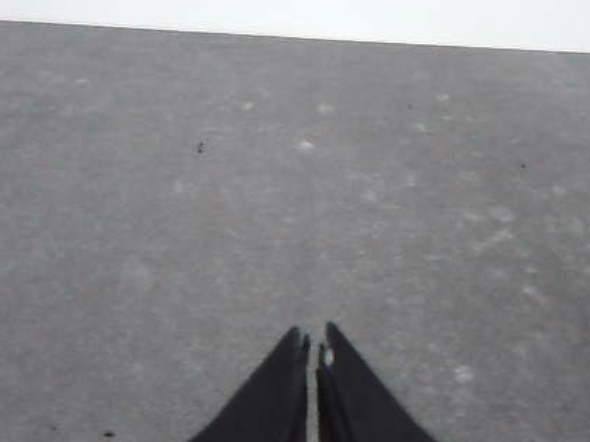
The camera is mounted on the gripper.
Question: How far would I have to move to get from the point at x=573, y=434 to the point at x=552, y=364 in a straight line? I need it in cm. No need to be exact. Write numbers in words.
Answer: four centimetres

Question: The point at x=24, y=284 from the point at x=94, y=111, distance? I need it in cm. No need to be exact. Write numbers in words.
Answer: twenty-two centimetres

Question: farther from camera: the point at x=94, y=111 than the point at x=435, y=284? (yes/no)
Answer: yes

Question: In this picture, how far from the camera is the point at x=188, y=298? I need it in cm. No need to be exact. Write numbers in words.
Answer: thirty-three centimetres

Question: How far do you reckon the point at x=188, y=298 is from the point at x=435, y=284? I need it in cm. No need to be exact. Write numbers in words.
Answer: thirteen centimetres

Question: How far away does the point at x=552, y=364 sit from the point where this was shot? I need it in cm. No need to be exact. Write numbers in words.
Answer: thirty centimetres

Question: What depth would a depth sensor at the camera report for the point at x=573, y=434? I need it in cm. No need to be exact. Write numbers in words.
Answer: twenty-seven centimetres

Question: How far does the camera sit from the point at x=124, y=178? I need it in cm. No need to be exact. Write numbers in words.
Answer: forty-three centimetres

